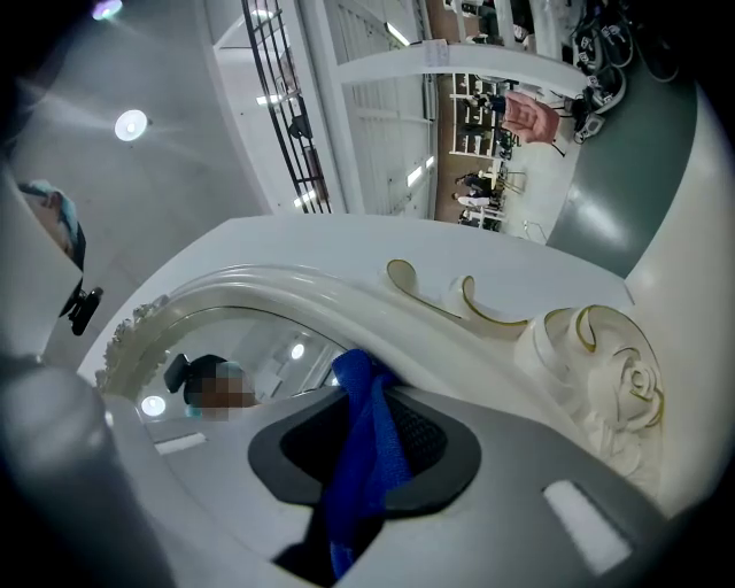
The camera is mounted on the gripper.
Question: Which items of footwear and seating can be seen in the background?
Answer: Dark sneakers and a pink chair

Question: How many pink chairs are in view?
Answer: One

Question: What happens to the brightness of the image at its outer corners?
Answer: It fades to black

Question: How far is the surface at x=319, y=153 from the cloth at x=365, y=442 in cm?
Answer: 265.8

Question: Find the distance between the surface at x=388, y=346 and the camera. [cm]
Answer: 11.1

Question: Please give distance of the surface at x=371, y=369 from the surface at x=513, y=392. [cm]
Answer: 8.9

